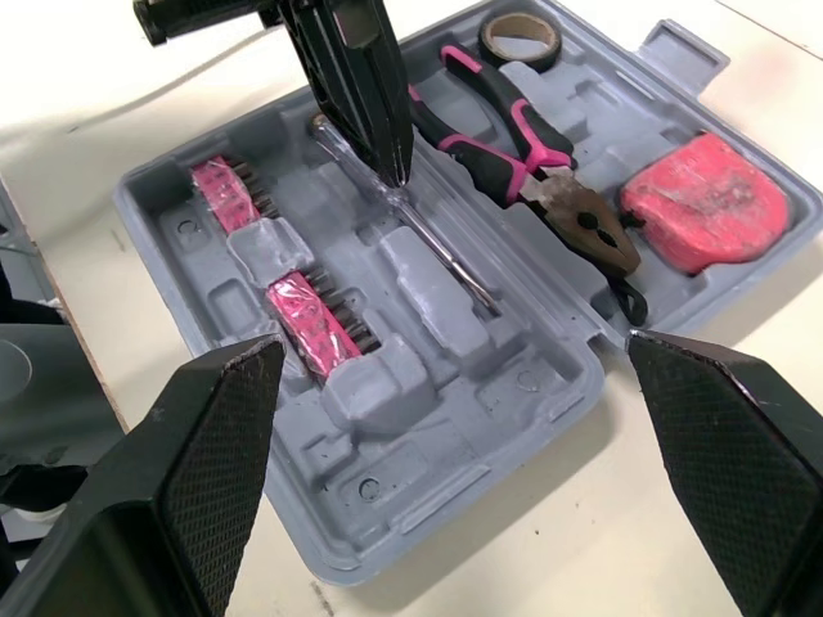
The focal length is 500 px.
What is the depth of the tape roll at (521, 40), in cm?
26.2
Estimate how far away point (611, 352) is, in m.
0.19
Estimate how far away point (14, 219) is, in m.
0.24
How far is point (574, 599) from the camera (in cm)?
16.2
